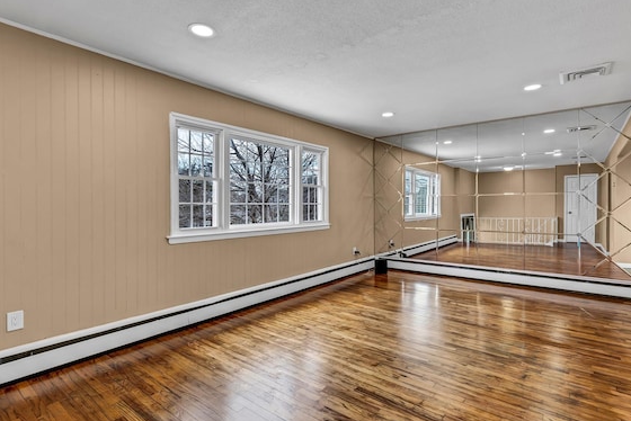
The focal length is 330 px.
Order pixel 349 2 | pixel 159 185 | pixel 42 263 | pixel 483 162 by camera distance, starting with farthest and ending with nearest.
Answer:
pixel 483 162
pixel 159 185
pixel 42 263
pixel 349 2

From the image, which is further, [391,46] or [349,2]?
[391,46]

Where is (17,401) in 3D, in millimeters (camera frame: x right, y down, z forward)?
(-1941, 1244, 2186)

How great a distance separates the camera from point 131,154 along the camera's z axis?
3.05m

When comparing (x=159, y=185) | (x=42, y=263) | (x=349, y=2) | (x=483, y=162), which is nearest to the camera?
(x=349, y=2)

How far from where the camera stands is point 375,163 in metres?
6.53

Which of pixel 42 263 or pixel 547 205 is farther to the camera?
pixel 547 205

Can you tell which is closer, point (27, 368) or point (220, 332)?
point (27, 368)

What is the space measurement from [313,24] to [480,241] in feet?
17.2

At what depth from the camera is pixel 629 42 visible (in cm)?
260

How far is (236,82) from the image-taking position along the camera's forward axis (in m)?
3.52

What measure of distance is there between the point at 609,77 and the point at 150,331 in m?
5.32

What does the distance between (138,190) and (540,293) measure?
17.3 feet

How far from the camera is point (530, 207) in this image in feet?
23.0

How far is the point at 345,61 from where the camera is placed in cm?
303

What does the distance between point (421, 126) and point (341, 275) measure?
9.64ft

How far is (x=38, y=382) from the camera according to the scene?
2.42m

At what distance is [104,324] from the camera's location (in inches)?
113

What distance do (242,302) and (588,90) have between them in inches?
190

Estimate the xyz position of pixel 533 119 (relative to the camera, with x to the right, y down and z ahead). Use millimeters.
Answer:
(3308, -1377, 4843)

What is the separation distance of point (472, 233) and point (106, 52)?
606 cm

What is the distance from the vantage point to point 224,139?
3.79m

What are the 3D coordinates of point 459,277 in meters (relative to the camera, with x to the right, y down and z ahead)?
(2.47, 1.15, 5.53)
